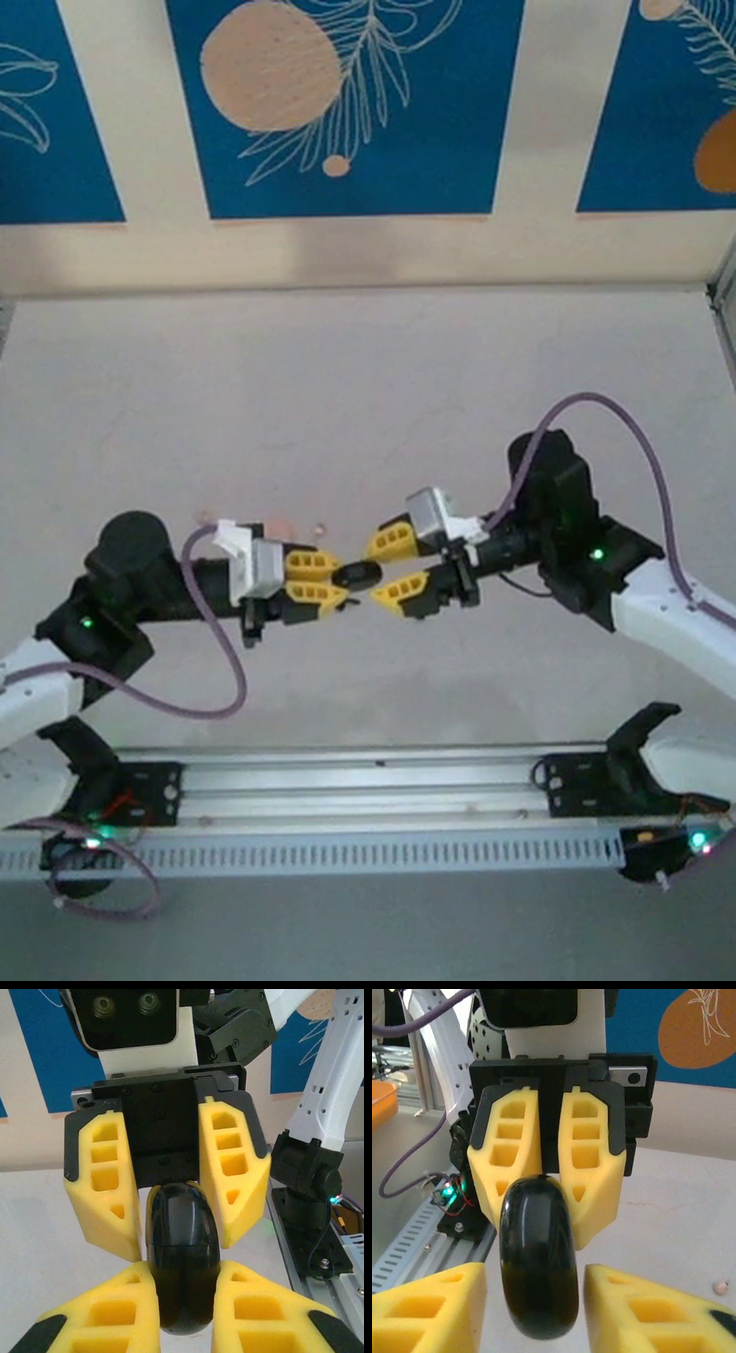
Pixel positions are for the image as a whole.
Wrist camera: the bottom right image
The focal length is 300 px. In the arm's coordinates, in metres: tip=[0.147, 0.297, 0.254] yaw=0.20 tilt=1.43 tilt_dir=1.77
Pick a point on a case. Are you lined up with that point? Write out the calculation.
Case: pixel (540, 1269)
Going straight down, the gripper lands at: (535, 1277)
Gap right in the picture ≈ 0.000 m
Gap up in the picture ≈ -0.011 m (measured parallel to the ground, though from here the point appears above the landing spot)
Picture right, in the arm's axes = (cos(yaw), sin(yaw)) = (cos(0.20), sin(0.20)) = (0.980, 0.199)
Picture up, in the arm's axes = (-sin(yaw), cos(yaw)) = (-0.199, 0.980)
Move = gap right * picture right + gap up * picture up = 0.000 * (0.980, 0.199) + (-0.011) * (-0.199, 0.980) = (0.002, -0.011) m
Goal = tip + move = (0.147, 0.297) + (0.002, -0.011) = (0.149, 0.286) m
Length of the move = sqrt(0.002^2 + (-0.011)^2) = 0.011 m
Lined up (within 0.02 m)? 0.011 < 0.02, so yes
